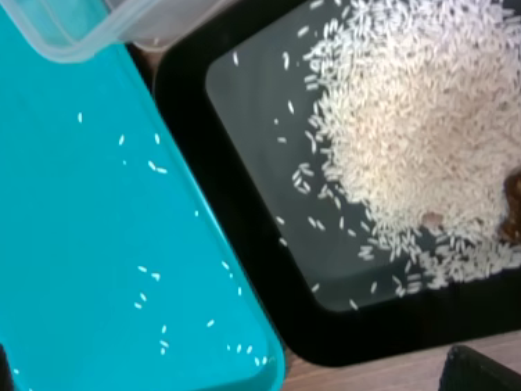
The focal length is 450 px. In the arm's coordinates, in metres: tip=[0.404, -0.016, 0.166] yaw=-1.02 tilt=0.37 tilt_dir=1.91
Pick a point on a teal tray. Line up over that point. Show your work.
Teal tray: pixel (35, 214)
Going straight down, the gripper lands at: (336, 168)
Error right in the picture ≈ -0.218 m
Error up in the picture ≈ -0.059 m
Picture right, in the arm's axes = (cos(yaw), sin(yaw)) = (cos(-1.02), sin(-1.02)) = (0.523, -0.852)
Picture up, in the arm's axes = (-sin(yaw), cos(yaw)) = (0.852, 0.523)
Move = error right · picture right + error up · picture up = -0.218 · (0.523, -0.852) + (-0.059) · (0.852, 0.523) = (-0.164, 0.155) m
New position = tip + move = (0.404, -0.016) + (-0.164, 0.155) = (0.240, 0.139) m
Length of the move = √((-0.164)² + 0.155²) = 0.226 m
Already lined up (within 0.02 m)? 0.226 ≥ 0.02, so no
